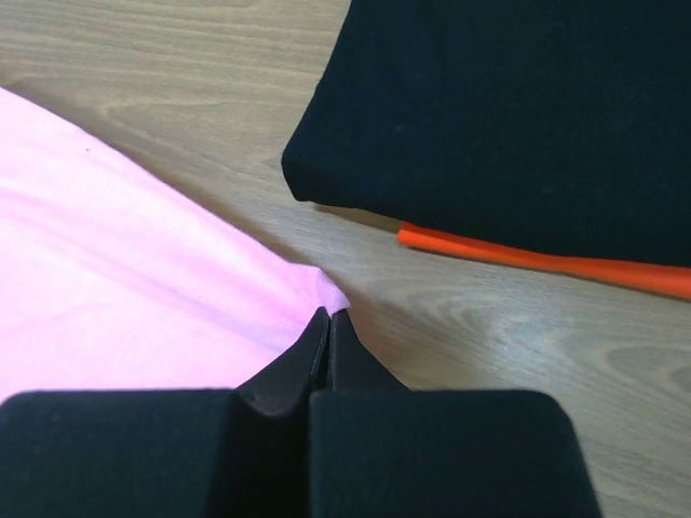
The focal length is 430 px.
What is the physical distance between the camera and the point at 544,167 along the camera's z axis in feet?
0.573

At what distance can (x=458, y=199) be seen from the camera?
0.598ft

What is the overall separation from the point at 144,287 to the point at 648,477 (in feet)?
0.938

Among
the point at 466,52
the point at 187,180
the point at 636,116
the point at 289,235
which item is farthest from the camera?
the point at 187,180

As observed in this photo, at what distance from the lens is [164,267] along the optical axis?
266 mm

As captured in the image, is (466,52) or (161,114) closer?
(466,52)

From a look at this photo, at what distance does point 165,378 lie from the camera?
0.254m

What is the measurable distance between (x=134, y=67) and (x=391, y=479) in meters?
0.348

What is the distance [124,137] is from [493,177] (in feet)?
0.810

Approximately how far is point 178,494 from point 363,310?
199mm

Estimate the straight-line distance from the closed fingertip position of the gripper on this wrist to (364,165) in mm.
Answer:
83

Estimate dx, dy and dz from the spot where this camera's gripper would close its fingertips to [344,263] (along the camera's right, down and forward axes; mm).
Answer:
(4, -18, 86)

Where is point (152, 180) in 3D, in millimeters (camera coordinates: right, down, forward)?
(-126, -53, 274)

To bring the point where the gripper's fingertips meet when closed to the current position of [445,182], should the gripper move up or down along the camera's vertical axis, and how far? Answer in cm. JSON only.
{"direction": "up", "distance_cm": 5.4}

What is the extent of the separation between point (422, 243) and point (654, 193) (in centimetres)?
9.7

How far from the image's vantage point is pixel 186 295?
10.15 inches

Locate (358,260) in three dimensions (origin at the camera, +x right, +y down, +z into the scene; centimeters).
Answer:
(0.6, -0.1, 23.4)

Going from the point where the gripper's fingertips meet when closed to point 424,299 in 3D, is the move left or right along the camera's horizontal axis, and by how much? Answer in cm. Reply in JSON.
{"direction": "right", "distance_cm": 4.5}

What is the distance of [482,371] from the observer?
0.682ft

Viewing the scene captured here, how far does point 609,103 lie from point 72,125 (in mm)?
335

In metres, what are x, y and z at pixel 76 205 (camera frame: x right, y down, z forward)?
(-0.196, -0.041, 0.305)

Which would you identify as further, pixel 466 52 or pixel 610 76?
pixel 466 52

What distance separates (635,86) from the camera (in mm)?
175

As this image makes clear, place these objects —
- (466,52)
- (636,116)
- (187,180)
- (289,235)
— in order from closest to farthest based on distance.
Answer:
(636,116)
(466,52)
(289,235)
(187,180)

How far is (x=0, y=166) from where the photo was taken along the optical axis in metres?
0.330

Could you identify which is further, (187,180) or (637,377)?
(187,180)

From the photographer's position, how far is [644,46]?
179mm
